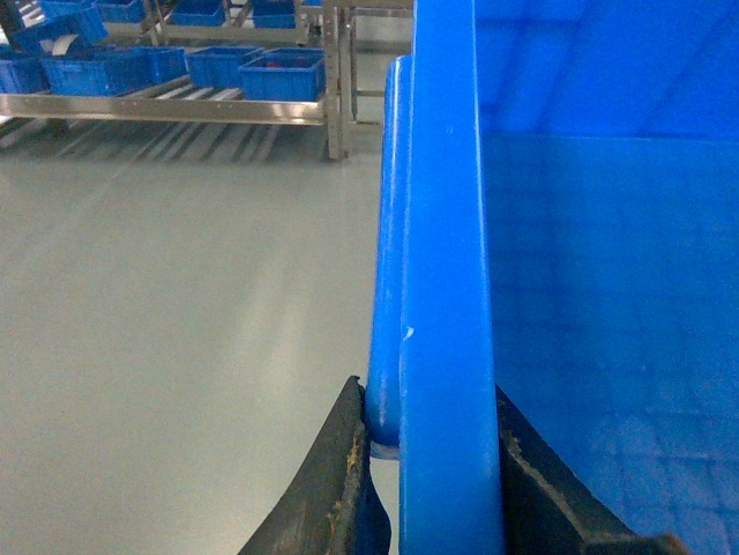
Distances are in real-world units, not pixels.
Any idea how far pixel <536, 165> is from pixel <411, 256>? 22.6 centimeters
From this vantage point, how far off is pixel <536, 165>? 28.2 centimeters
Is pixel <411, 256> nearer to the point the photo was taken from than pixel <501, 143>? (yes/no) Yes
Would you say pixel <480, 528> lies more than 10 centimeters from where the camera is? (yes/no) No
If I'm looking through this camera, how far away is pixel <692, 150>? 28.3 centimeters
Estimate how far from the lens pixel <602, 224> is. 27.1 centimeters
